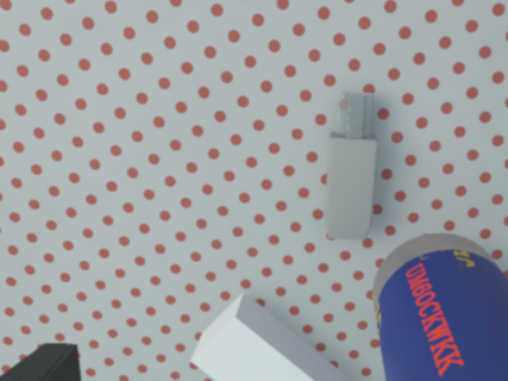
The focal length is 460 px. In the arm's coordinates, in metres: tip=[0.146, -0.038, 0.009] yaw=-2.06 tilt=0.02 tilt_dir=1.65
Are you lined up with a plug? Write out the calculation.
Plug: at (351, 169)
Where the gripper would land: (342, 189)
Gap right in the picture ~ 0.002 m
Gap up in the picture ~ 0.008 m
Picture right, in the arm's axes = (cos(yaw), sin(yaw)) = (cos(-2.06), sin(-2.06)) = (-0.470, -0.883)
Picture up, in the arm's axes = (-sin(yaw), cos(yaw)) = (0.883, -0.470)
Move = gap right * picture right + gap up * picture up = 0.002 * (-0.470, -0.883) + 0.008 * (0.883, -0.470) = (0.006, -0.006) m
Goal = tip + move = (0.146, -0.038) + (0.006, -0.006) = (0.152, -0.044) m
Length of the move = sqrt(0.006**2 + (-0.006)**2) = 0.008 m
Lined up (within 0.02 m)? 0.008 < 0.02, so yes
